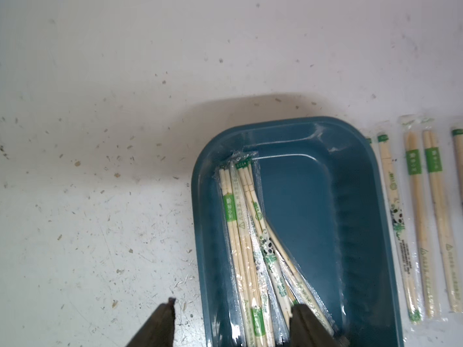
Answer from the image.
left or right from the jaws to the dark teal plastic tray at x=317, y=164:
right
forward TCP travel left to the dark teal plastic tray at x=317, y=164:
175 millimetres
